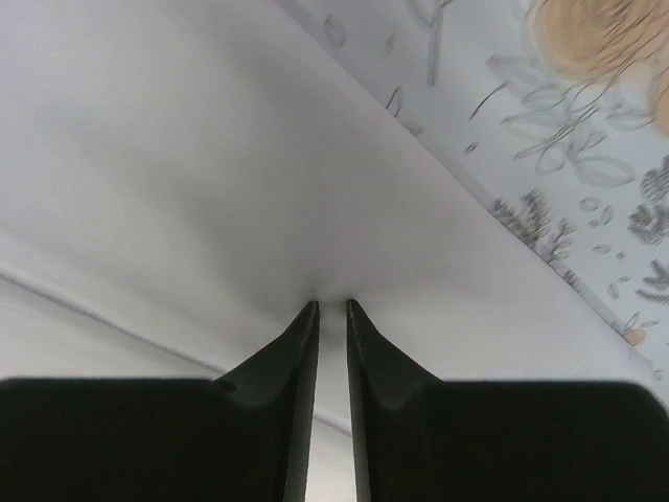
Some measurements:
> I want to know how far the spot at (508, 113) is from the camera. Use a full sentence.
The camera is separated from the spot at (508, 113) by 4.5 inches.
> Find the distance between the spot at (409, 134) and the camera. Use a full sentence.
By my estimate, the spot at (409, 134) is 4.6 inches from the camera.
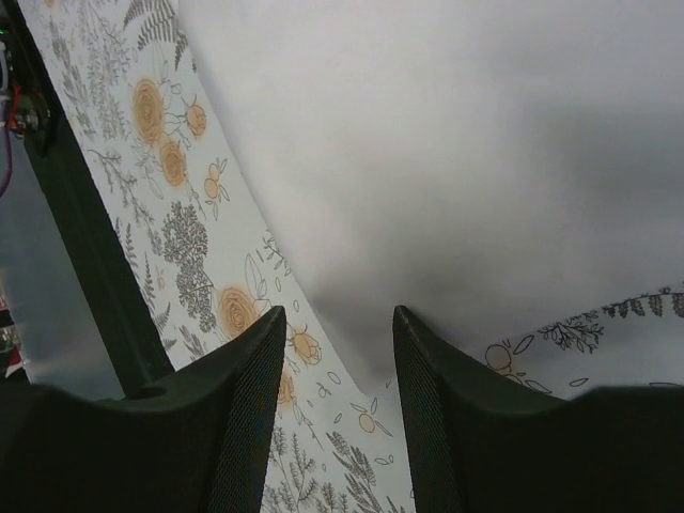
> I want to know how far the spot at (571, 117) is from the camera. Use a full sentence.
The camera is separated from the spot at (571, 117) by 4.5 inches.
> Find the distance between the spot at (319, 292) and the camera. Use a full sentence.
By my estimate, the spot at (319, 292) is 7.3 inches from the camera.
